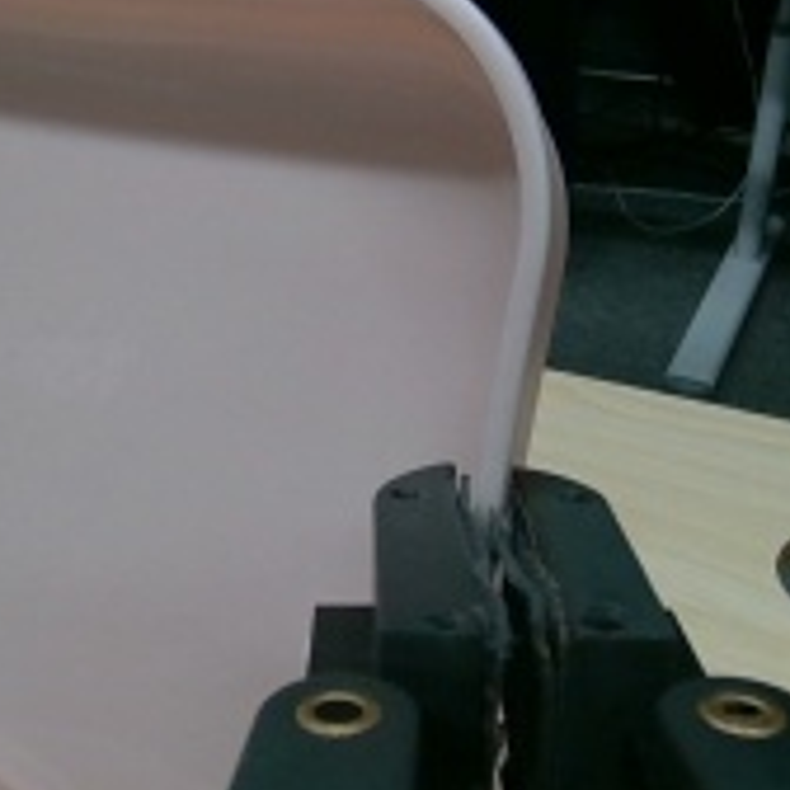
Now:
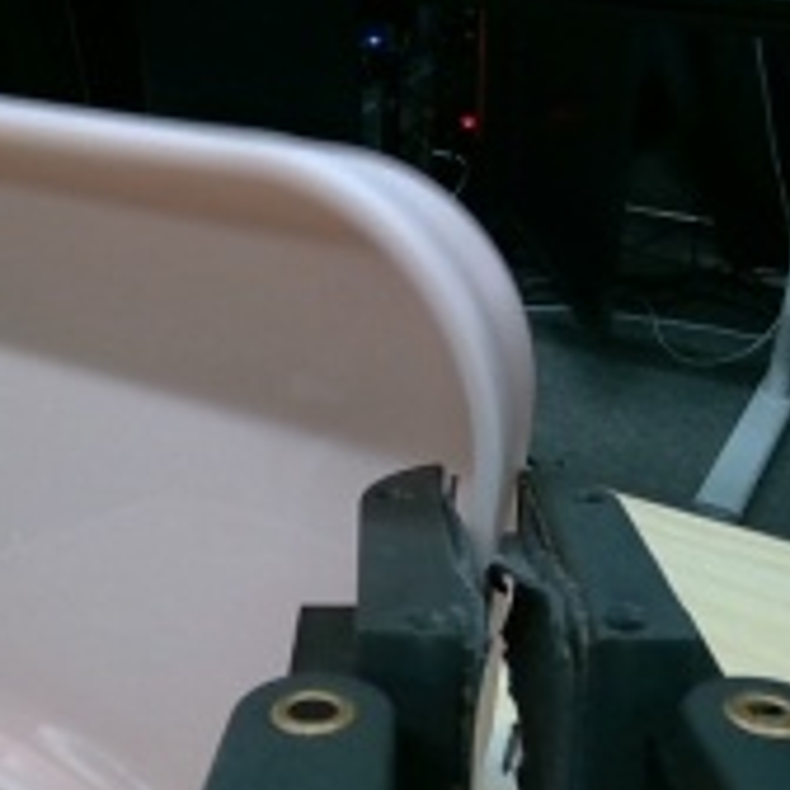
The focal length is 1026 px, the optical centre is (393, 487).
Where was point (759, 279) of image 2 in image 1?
[723, 139]
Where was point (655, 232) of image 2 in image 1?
[614, 96]
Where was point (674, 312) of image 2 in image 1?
[638, 180]
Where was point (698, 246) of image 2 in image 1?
[659, 108]
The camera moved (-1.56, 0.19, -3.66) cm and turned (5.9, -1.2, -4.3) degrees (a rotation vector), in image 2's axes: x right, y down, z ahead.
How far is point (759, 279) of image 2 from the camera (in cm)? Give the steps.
Match in image 1: (723, 139)
Lens distortion: small
Corrected for the turn = (723, 139) rotated by (-5.9, 1.2, 4.3) degrees = (758, 277)
Shift in y = 277 − 279 = -2 px, too small to triangulate
Depth by eye ≈ 200.7 cm
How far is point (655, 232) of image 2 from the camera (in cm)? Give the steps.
Match in image 1: (614, 96)
Lens distortion: small
Corrected for the turn = (614, 96) rotated by (-5.9, 1.2, 4.3) degrees = (653, 229)
Shift in y = 229 − 232 = -3 px, too small to triangulate
Depth by eye ≈ 214.5 cm
